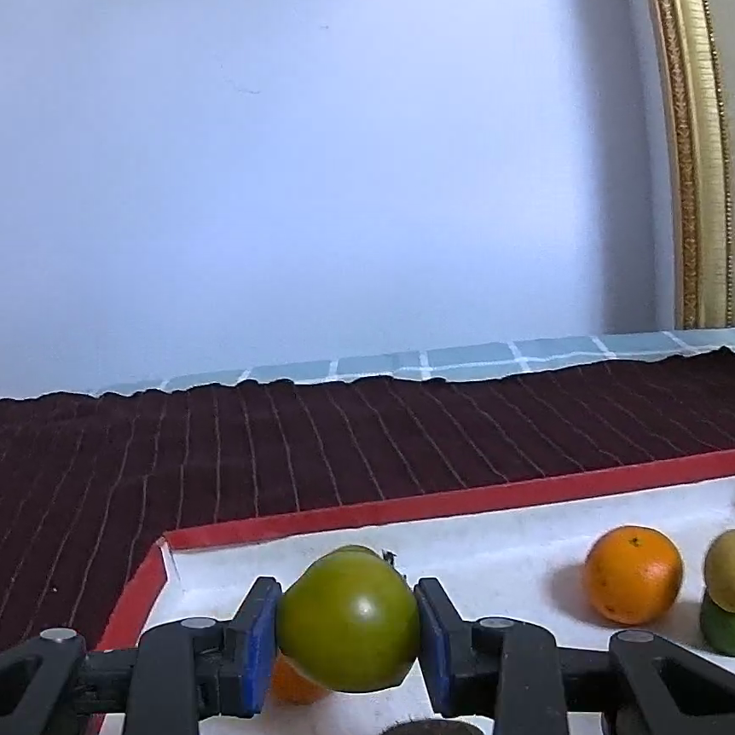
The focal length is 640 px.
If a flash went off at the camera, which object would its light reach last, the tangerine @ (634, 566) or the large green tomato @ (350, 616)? the tangerine
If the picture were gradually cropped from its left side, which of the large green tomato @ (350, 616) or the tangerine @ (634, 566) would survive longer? the tangerine
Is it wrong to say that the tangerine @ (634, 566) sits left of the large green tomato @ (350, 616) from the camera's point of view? yes
